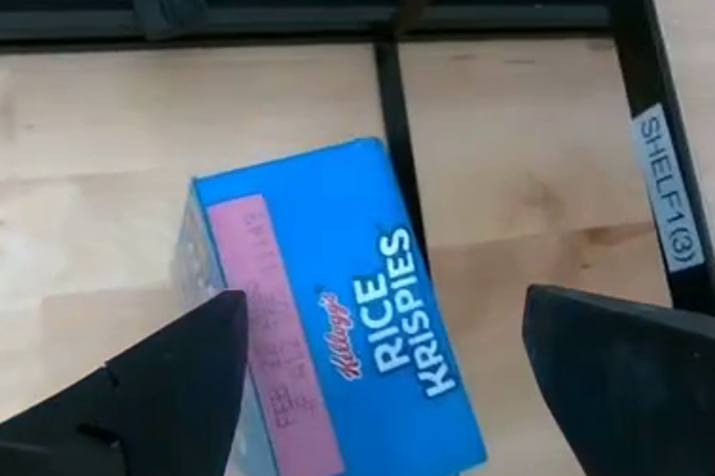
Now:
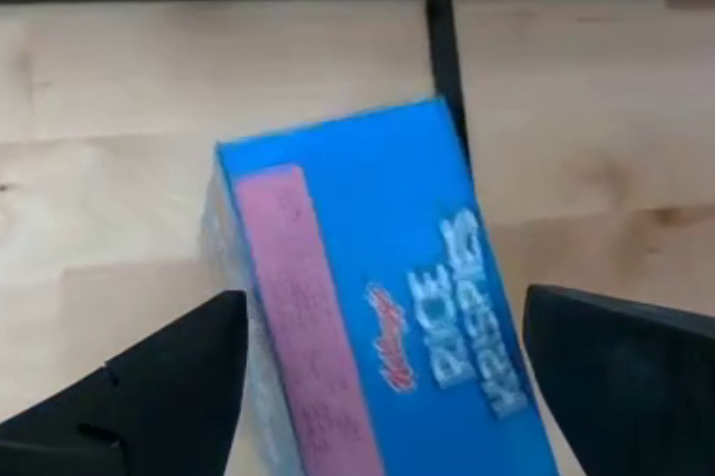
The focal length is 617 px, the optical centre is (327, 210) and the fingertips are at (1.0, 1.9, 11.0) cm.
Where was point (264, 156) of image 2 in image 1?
[234, 188]
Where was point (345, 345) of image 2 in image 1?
[302, 341]
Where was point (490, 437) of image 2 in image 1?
[423, 414]
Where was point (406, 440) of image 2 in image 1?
[355, 418]
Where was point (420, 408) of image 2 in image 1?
[366, 391]
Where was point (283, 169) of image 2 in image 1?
[251, 199]
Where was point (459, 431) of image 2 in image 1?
[398, 410]
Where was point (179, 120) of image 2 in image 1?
[152, 159]
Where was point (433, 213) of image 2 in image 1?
[373, 231]
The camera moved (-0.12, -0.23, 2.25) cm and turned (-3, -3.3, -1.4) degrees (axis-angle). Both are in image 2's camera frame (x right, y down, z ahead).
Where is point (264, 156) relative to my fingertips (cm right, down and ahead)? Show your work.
Same point in image 1: (234, 188)
Lens distortion: small
Without the rotation = (234, 188) rotated by (3, 3.3, 1.4) degrees = (271, 154)
Shift in x = 271 − 264 = 7 px, too small to triangulate
Estimated depth ≈ 10.0 cm
Right of the camera = (x − centre x) × depth ÷ focal length = (264 − 327) × 10.0 ÷ 617 = -1.0 cm
Down from the camera = (y − centre y) × depth ÷ focal length = (156 − 210) × 10.0 ÷ 617 = -0.9 cm
From the fingertips = (right, down, depth) − fingertips = (-1.0, -0.9, 10.0) − (1.0, 1.9, 11.0) = (-2.0, -2.8, -1.0) cm
Would the fingertips close on that exact spot? no
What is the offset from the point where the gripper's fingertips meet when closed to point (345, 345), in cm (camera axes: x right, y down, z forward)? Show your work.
Same point in image 1: (302, 341)
Lens distortion: small
Without the rotation = (302, 341) rotated by (3, 3.3, 1.4) degrees = (335, 307)
Shift in y = 307 − 345 = -38 px
Pixels from centre = 307 − 210 = 97 px
Depth = (focal length × move down − pixels from centre × move ahead) ÷ shift = (617 × (-0.23) − 97 × 2.25) ÷ (-38) = (-141.91 − 218.25) ÷ (-38) = -360.16 ÷ (-38) = 9.5 cm
Right of the camera = (x − centre x) × depth ÷ focal length = (345 − 327) × 9.5 ÷ 617 = 0.3 cm
Down from the camera = (y − centre y) × depth ÷ focal length = (345 − 210) × 9.5 ÷ 617 = 2.1 cm
From the fingertips = (right, down, depth) − fingertips = (0.3, 2.1, 9.5) − (1.0, 1.9, 11.0) = (-0.7, 0.2, -1.5) cm
Would the fingertips close on that exact spot? yes
